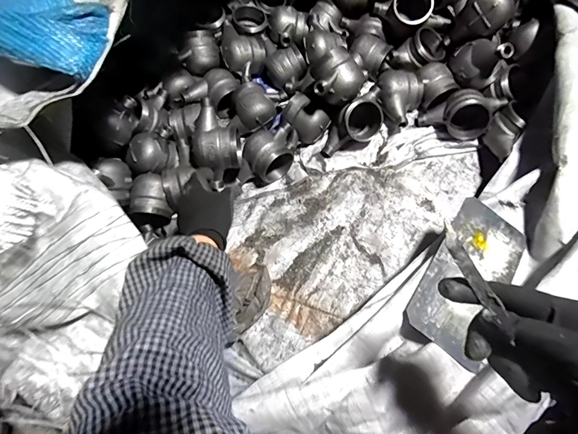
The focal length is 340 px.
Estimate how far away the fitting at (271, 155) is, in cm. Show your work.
Endpoints: (252, 133), (282, 177)
True size ~ 10.6 cm
Size in the image = sqrt((282 - 252)**2 + (177 - 133)**2) = 53 px
Distance = focal length * true size / size in the image = 340 * 10.6 / 53 = 68.0 cm
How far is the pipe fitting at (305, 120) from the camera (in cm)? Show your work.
Endpoints: (286, 104), (322, 135)
True size ~ 9.5 cm
Size in the image = sqrt((322 - 286)**2 + (135 - 104)**2) = 48 px
Distance = focal length * true size / size in the image = 340 * 9.5 / 48 = 67.3 cm
